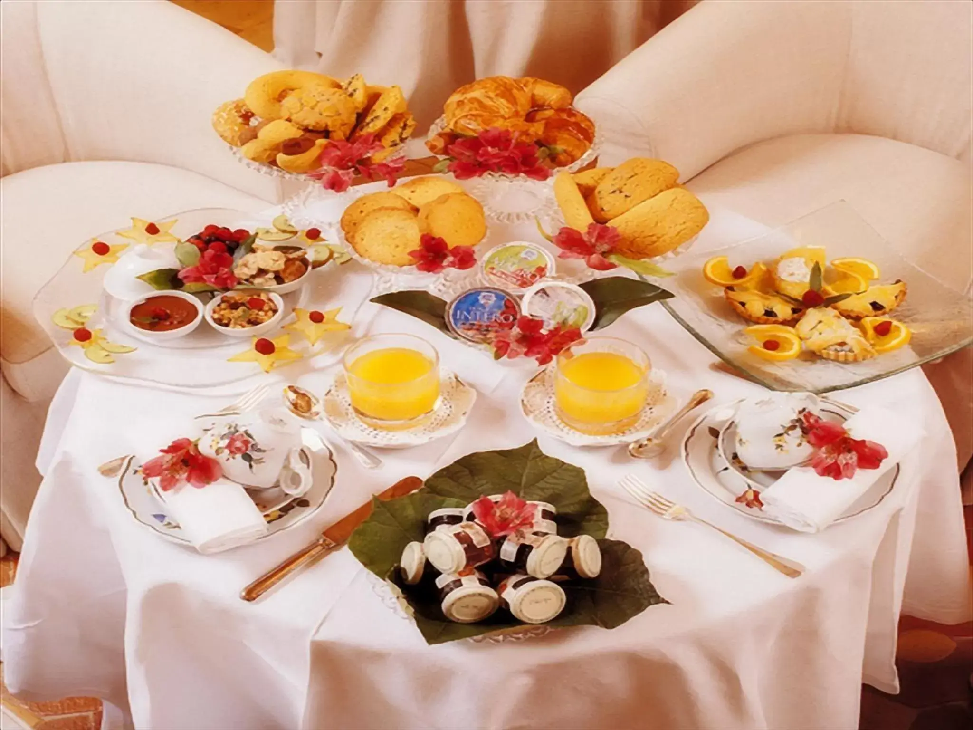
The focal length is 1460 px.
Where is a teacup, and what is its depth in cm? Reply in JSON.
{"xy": [259, 450], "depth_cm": 130.2}
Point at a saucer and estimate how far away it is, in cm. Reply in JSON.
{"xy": [563, 432], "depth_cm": 139.1}
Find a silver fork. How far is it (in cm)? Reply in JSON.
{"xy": [687, 515], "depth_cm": 132.2}
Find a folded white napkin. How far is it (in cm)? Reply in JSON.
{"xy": [832, 494], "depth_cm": 129.4}
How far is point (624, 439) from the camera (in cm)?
138.1
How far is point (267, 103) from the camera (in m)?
1.793
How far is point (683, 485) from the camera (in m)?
1.361
